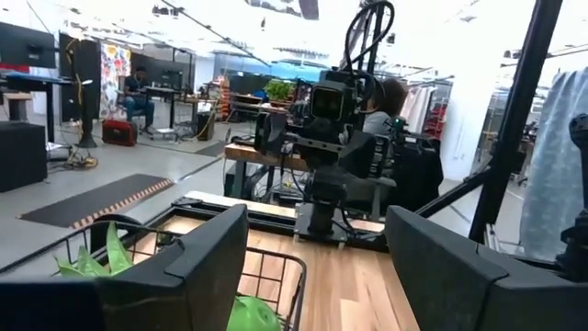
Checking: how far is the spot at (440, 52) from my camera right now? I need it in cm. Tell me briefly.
The range from the camera to the spot at (440, 52) is 459.8 centimetres.
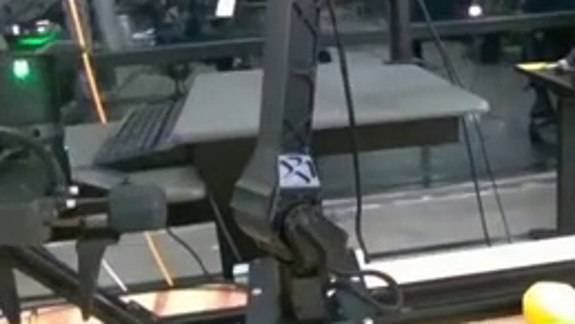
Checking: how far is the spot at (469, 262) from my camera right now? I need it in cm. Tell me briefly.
The range from the camera to the spot at (469, 262) is 78.6 centimetres.
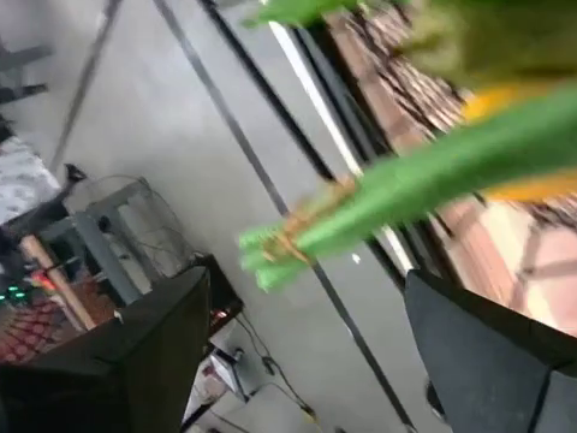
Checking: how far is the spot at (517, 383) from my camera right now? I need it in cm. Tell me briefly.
The range from the camera to the spot at (517, 383) is 6.4 centimetres.
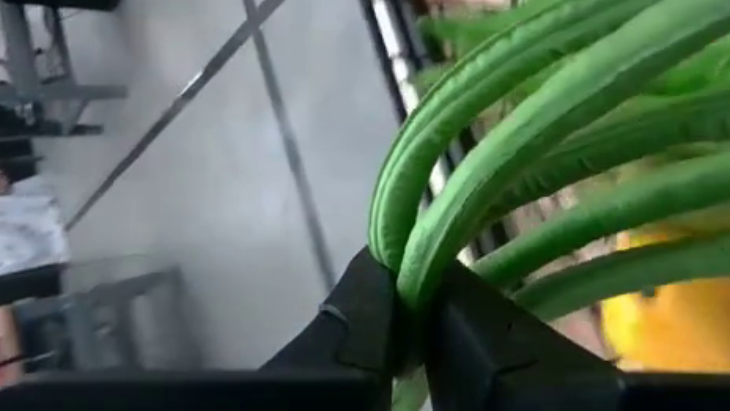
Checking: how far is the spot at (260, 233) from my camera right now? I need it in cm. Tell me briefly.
The range from the camera to the spot at (260, 233) is 211.7 centimetres.
